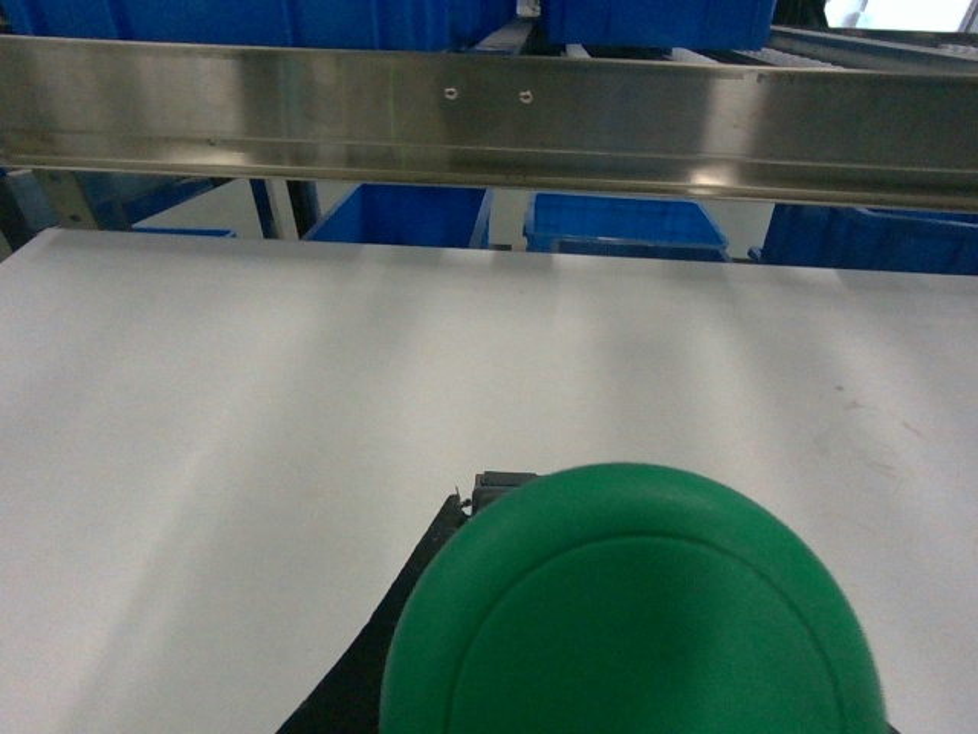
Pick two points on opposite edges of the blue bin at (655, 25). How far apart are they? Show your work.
Real span ≈ 32.3 cm
Endpoints: (544, 25), (769, 25)
Span in pixels = 769 - 544 = 225 px
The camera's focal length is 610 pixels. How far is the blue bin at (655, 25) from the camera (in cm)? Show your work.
Distance from the camera = focal length · real span / span in pixels = 610 · 32.3 / 225 = 87.6 cm
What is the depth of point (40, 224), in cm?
75.2
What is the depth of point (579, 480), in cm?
7.4
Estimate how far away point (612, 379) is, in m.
0.449
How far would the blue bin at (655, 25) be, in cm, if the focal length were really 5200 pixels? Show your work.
Distance from the camera = focal length · real span / span in pixels = 5200 · 32.3 / 225 = 746.5 cm
